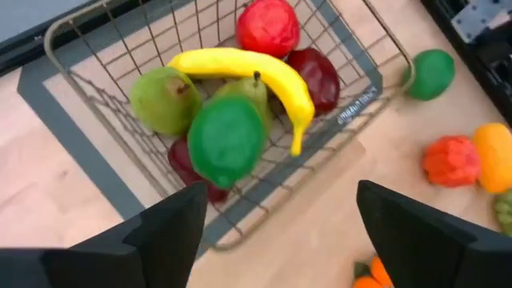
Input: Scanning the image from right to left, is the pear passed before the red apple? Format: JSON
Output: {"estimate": "no"}
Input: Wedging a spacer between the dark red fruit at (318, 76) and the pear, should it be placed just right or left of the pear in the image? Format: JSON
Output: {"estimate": "right"}
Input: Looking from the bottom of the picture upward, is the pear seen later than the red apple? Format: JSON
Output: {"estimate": "no"}
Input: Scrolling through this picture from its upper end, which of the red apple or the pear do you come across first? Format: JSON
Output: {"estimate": "the red apple"}
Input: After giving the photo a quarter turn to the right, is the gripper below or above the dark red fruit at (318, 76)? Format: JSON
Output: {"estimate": "above"}
